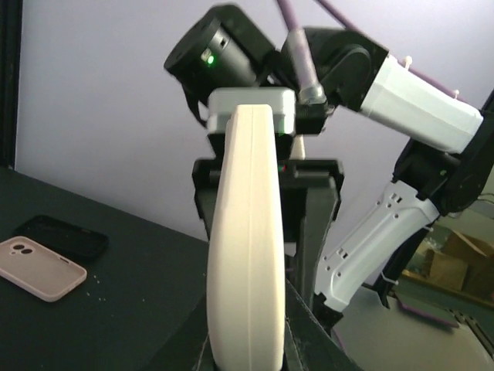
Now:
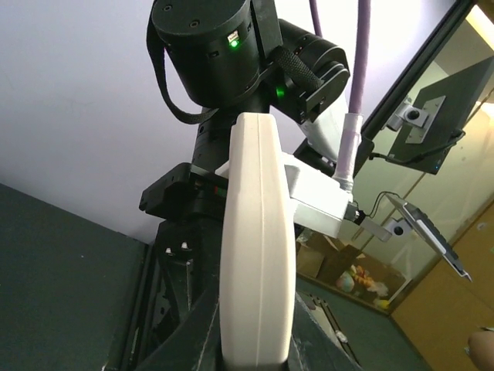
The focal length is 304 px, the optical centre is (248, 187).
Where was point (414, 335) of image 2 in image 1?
out of view
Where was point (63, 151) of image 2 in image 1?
[180, 183]
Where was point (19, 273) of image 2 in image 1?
[157, 290]
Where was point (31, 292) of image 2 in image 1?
[166, 306]
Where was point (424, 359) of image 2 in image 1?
out of view
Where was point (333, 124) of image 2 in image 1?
[431, 110]
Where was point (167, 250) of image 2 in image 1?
moved
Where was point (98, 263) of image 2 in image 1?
hidden
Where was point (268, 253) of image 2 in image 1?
moved
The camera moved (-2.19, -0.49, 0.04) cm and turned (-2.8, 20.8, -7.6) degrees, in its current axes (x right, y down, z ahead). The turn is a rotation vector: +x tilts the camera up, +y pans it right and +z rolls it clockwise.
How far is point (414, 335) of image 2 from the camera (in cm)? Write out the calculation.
In image 1: out of view, so can't triangulate
Depth by eye ≈ 324.1 cm
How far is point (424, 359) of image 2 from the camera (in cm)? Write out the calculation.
In image 1: out of view, so can't triangulate
Depth by eye ≈ 307.8 cm
